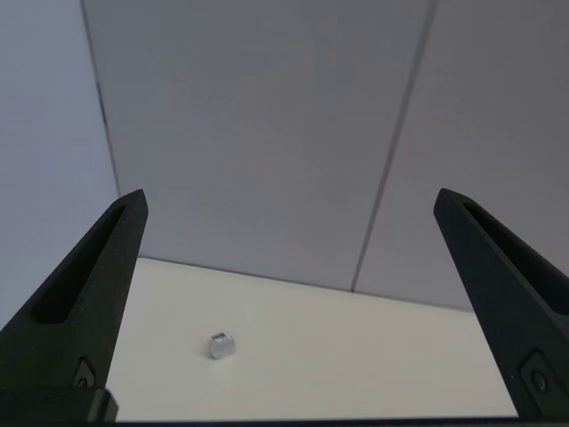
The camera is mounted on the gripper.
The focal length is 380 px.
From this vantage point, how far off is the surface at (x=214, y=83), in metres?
I'd say 0.507 metres.

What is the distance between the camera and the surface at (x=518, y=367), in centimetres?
Looks like 8.3 centimetres.

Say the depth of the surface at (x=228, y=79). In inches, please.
Depth: 19.8 inches.

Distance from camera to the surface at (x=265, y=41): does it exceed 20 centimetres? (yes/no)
Yes.

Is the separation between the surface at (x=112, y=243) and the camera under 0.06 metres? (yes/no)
No.

